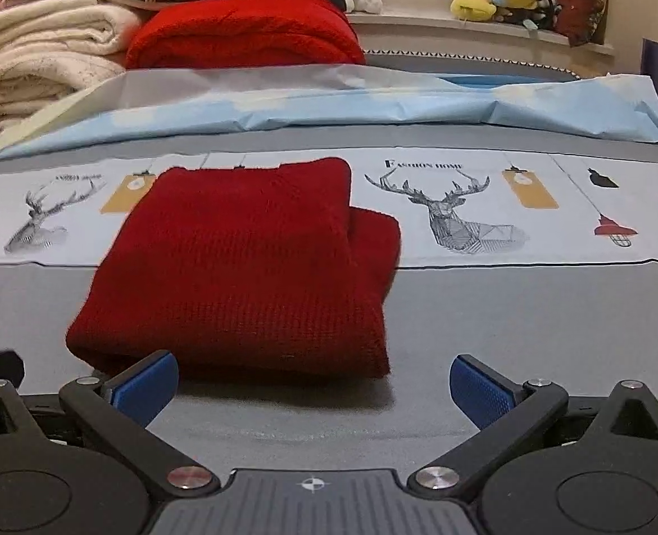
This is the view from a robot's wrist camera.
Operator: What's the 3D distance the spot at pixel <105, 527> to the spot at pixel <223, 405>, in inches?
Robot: around 11.1 inches
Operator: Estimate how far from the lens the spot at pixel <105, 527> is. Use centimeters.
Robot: around 4.2 centimeters
